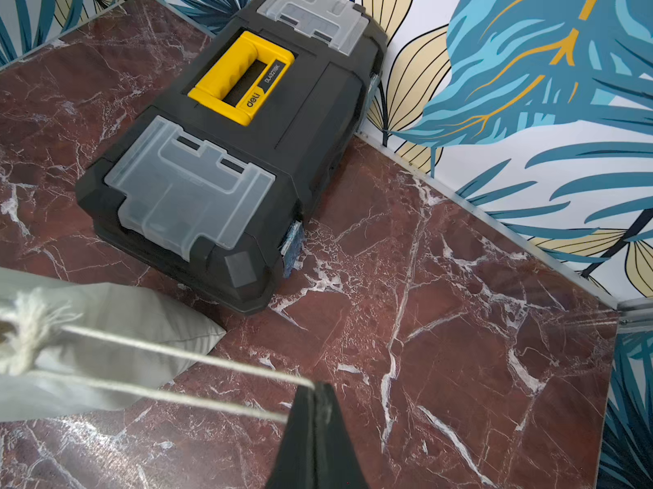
The image puts the point at (617, 264) at a depth of 49 cm.
Measured from the camera, the closer of the point at (565, 241) and the point at (548, 419) is the point at (548, 419).
Seen from the camera, the point at (506, 382) lies at a depth of 43 cm.
From the viewpoint of this photo, the point at (302, 294) is 42 cm away.
The z-distance from the camera to the point at (317, 222) is 46 cm.
The estimated depth of the point at (522, 420) from the camera is 42 cm.
In the real scene, the point at (302, 294) and the point at (317, 222) are separated by 12 cm, point to point.
